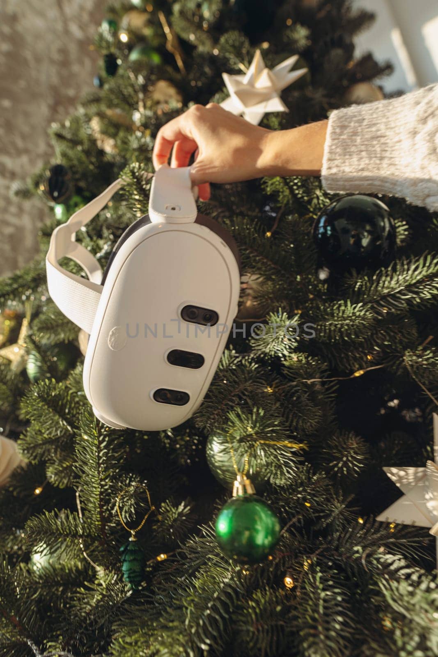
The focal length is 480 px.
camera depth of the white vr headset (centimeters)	39
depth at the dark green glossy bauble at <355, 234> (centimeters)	45
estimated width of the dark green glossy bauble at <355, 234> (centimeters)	8
